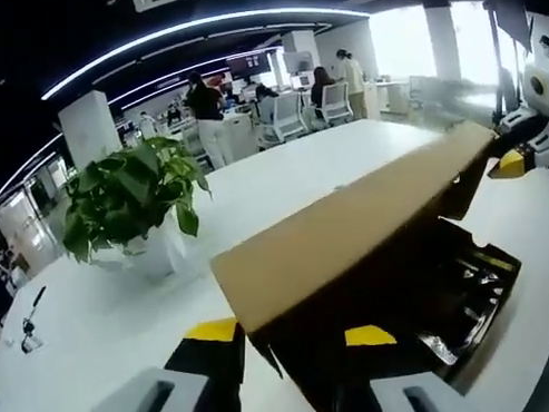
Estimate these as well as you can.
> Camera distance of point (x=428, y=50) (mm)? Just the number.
3041
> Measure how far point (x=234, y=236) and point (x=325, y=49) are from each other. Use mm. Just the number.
6428
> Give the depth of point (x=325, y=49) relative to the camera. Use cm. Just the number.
515
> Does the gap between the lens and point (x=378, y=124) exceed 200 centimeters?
no
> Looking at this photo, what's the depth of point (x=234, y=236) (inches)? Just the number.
22
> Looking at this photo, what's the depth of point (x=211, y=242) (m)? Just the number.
0.55
